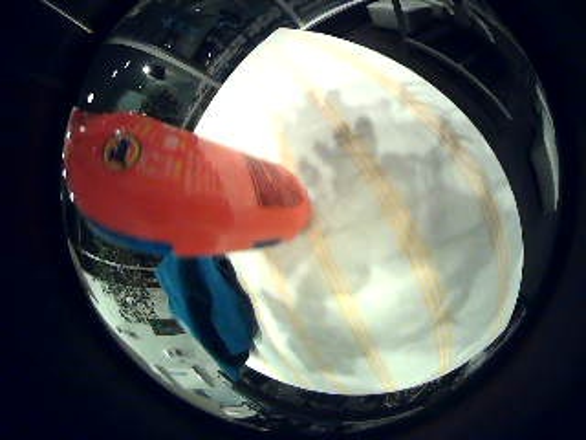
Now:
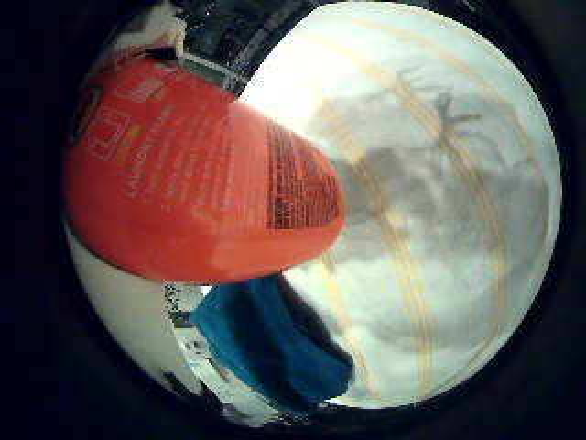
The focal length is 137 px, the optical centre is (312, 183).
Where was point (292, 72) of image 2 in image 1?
[236, 100]
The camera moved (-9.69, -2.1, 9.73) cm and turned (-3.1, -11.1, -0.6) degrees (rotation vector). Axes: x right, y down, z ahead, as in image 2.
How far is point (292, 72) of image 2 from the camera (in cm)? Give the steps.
Same point in image 1: (236, 100)
Lens distortion: too large to triangulate
Depth ≈ 21.7 cm
